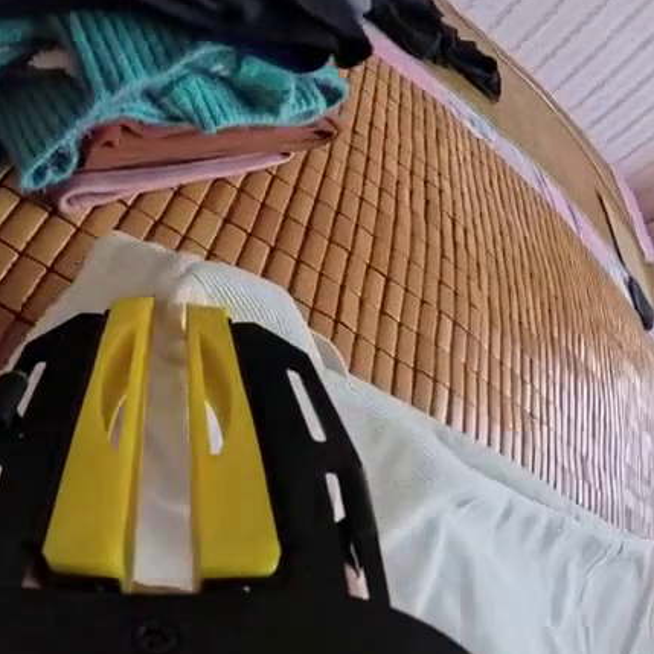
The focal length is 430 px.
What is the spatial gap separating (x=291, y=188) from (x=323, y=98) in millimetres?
133

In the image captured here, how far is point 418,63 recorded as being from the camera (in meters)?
0.816

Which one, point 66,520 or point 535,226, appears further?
point 535,226

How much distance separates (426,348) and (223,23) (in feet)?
1.222

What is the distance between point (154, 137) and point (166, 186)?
0.080m

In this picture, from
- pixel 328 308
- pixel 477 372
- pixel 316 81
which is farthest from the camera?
pixel 477 372

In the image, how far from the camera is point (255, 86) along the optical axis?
0.266 m

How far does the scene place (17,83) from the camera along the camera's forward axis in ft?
0.661

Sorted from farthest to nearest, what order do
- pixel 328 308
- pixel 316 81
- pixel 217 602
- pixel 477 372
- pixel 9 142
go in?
pixel 477 372 → pixel 328 308 → pixel 316 81 → pixel 9 142 → pixel 217 602

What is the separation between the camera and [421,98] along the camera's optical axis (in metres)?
0.739

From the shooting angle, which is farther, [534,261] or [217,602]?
[534,261]

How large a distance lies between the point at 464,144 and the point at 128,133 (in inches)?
26.78

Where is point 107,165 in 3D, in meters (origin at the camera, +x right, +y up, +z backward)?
(-0.151, 0.118, -0.263)

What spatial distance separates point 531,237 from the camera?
0.791m

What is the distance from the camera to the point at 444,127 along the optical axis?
741 millimetres

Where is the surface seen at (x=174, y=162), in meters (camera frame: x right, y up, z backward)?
(-0.119, 0.137, -0.320)

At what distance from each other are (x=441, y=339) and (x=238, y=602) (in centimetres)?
46.9

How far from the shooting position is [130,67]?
193mm

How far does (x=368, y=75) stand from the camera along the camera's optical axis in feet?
2.162

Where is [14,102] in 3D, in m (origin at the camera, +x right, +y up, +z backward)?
(-0.193, 0.150, -0.202)

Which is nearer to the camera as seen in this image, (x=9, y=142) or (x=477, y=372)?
(x=9, y=142)

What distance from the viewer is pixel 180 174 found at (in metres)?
0.342

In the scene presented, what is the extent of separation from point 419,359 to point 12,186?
1.387 feet
